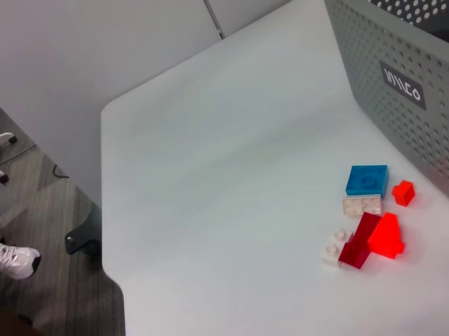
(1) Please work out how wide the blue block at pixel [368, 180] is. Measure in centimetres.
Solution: 3.3 cm
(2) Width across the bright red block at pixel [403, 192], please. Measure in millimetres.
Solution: 18 mm
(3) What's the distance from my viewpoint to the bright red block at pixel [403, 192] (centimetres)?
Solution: 35.5 cm
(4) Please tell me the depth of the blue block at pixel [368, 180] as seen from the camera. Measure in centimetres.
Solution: 38.4 cm
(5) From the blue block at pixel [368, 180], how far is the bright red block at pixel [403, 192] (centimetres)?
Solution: 3.6 cm
